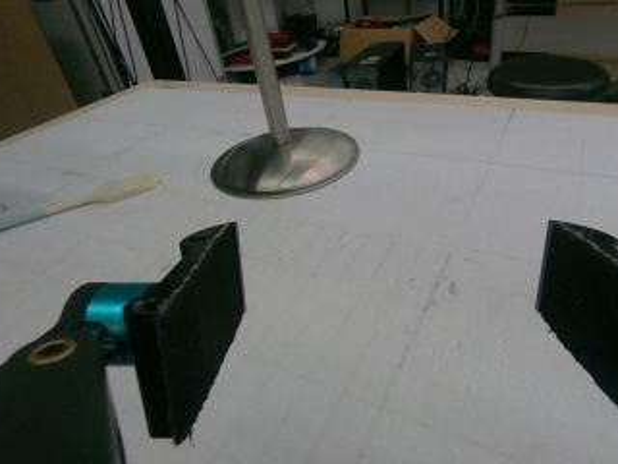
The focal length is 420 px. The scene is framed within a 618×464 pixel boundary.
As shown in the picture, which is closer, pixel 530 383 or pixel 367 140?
pixel 530 383

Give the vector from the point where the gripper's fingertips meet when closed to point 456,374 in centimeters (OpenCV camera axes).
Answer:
(5.4, 6.4, 9.0)

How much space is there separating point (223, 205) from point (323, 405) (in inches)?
8.47

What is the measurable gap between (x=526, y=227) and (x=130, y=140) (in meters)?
0.466

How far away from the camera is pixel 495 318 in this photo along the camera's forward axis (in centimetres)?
22.3

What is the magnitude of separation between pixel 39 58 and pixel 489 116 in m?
2.226

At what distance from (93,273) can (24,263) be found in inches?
2.72

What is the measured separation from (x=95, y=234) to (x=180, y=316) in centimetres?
33.1

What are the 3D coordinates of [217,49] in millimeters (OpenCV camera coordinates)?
(-635, -1280, 2997)

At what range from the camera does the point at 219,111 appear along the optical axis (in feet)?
1.896

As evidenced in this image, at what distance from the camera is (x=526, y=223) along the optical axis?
28.4cm

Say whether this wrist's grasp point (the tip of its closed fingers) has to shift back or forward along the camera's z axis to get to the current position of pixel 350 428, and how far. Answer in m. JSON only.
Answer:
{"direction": "forward", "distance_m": 0.078}

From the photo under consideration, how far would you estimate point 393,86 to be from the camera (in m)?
2.067

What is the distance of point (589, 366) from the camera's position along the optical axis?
80mm

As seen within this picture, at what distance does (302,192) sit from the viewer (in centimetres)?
36.6

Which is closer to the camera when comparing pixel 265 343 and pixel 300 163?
pixel 265 343

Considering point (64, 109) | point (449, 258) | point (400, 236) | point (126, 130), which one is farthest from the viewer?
point (64, 109)

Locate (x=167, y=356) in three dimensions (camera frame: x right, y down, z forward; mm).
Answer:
(-22, 19, 67)

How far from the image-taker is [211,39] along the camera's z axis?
113.78 inches

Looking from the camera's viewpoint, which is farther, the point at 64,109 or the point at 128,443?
the point at 64,109

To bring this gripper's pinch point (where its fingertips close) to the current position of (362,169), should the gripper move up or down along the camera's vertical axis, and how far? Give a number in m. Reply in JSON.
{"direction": "up", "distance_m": 0.064}

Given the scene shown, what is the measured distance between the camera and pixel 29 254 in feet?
1.169

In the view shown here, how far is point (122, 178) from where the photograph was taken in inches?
17.55

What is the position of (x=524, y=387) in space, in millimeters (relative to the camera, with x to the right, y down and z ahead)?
(101, 73, 189)

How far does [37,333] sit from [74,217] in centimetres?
14.8

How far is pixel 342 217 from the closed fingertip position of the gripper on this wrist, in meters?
0.217

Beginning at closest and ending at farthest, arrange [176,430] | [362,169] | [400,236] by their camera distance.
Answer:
[176,430], [400,236], [362,169]
